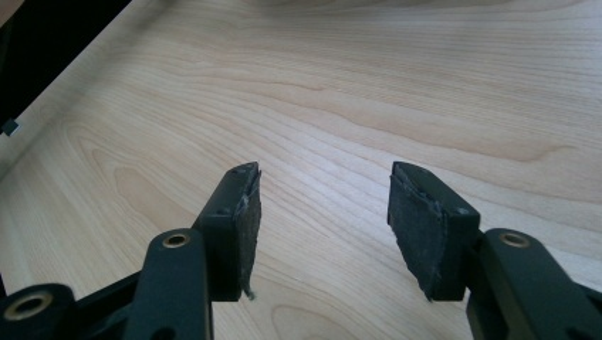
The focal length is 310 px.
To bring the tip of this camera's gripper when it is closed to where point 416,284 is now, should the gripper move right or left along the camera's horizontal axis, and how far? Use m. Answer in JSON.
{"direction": "right", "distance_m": 0.040}

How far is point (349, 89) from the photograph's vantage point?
201mm

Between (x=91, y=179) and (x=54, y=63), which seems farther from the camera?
(x=54, y=63)

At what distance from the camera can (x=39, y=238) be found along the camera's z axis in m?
0.27

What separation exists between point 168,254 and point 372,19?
0.22 meters

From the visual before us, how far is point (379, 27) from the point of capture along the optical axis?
8.68 inches

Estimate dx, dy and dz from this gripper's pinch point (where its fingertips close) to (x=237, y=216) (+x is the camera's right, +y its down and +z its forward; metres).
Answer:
(-0.023, 0.004, -0.040)

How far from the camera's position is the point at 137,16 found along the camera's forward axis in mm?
460

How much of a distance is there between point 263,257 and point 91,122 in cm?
29.3

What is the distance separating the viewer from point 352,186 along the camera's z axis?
16.5cm

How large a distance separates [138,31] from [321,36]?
0.31 meters

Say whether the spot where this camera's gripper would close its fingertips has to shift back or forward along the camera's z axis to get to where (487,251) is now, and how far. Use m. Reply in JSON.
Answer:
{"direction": "back", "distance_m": 0.048}

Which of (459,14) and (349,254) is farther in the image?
(459,14)

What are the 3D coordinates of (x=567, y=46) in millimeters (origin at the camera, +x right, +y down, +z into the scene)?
(134, -62, 155)

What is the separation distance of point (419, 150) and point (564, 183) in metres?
0.06

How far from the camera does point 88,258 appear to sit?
227mm

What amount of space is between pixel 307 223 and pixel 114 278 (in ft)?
0.47

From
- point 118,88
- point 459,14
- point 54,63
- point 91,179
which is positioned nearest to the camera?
point 459,14

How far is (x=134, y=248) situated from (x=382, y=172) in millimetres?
174

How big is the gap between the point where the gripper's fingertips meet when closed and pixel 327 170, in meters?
0.07

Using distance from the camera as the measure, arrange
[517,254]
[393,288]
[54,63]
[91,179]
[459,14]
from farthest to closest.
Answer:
[54,63] → [91,179] → [459,14] → [393,288] → [517,254]

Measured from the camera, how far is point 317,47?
0.783 feet

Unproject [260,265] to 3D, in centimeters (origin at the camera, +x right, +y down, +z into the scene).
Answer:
(-2.1, 5.1, 16.4)

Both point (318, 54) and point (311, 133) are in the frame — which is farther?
point (318, 54)

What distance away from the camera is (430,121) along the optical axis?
0.17 meters

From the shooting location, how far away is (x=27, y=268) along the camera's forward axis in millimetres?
253

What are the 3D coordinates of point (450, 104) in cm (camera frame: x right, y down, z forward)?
(8.1, -3.5, 16.6)
